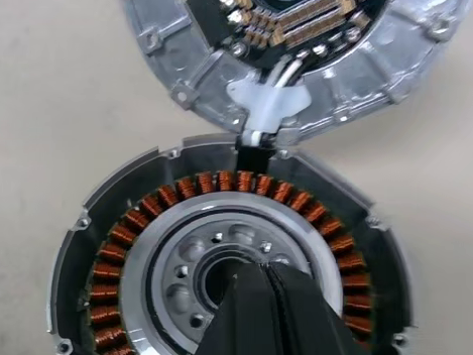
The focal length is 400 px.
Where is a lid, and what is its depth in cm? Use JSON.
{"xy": [286, 64], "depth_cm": 11.5}
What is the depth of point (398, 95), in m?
0.114
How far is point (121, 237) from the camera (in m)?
0.113
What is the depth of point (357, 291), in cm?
10.8
